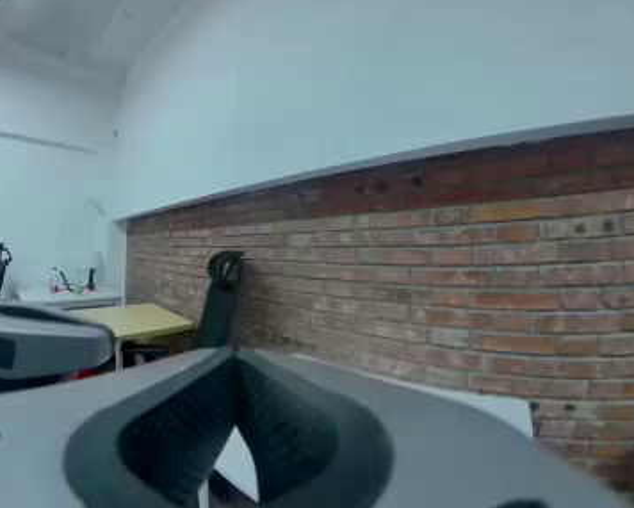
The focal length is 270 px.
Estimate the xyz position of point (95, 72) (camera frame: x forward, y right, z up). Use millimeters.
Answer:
(1666, -2055, 1744)

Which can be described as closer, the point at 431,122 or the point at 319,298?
the point at 431,122

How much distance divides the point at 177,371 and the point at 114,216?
2.396 metres

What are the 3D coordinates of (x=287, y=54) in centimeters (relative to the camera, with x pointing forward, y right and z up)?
(89.7, -8.2, 78.2)

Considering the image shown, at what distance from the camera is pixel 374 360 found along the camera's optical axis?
2.923 ft

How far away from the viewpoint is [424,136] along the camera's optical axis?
2.223ft

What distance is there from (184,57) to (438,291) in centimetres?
186.1

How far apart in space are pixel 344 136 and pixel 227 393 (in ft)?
2.697

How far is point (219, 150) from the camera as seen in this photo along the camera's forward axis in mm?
1103

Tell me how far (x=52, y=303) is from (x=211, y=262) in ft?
3.895

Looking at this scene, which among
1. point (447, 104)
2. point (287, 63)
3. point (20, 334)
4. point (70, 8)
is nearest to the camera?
point (20, 334)

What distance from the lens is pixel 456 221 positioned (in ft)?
2.533

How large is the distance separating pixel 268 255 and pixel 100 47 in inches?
99.89

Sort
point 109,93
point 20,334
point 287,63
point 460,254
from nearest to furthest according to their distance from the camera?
point 20,334
point 460,254
point 287,63
point 109,93

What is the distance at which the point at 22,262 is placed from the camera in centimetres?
127.5

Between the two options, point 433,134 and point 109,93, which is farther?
point 109,93

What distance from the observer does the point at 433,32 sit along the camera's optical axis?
2.082 ft

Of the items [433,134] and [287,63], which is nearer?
[433,134]

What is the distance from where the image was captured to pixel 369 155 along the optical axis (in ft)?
2.492

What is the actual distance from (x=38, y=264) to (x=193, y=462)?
7.973 ft

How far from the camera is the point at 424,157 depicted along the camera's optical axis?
0.809m

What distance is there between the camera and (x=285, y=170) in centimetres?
91.4

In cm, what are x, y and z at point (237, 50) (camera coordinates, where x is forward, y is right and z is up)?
(104.4, -34.0, 97.7)
